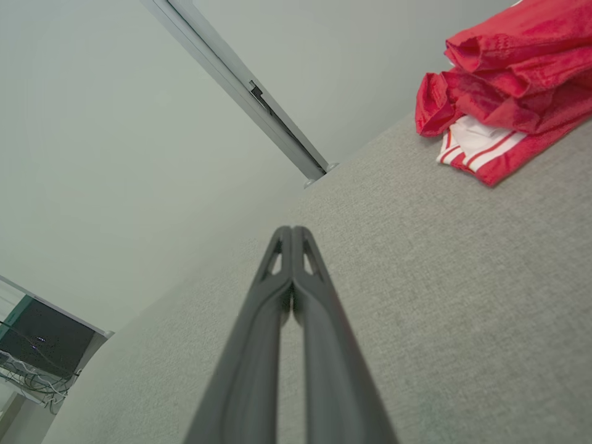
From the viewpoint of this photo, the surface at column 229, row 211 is 81.1 cm away.
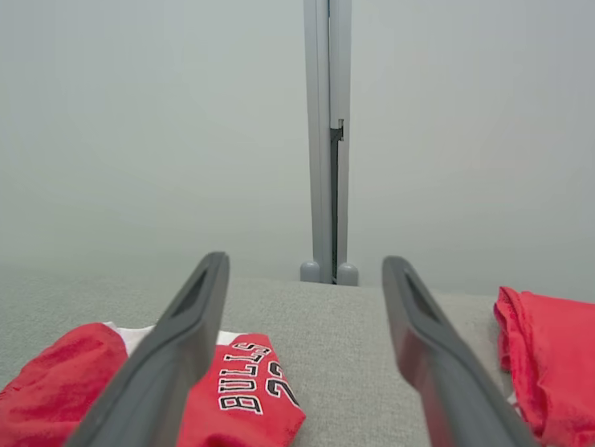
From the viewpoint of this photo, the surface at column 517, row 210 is 62.5 cm away.
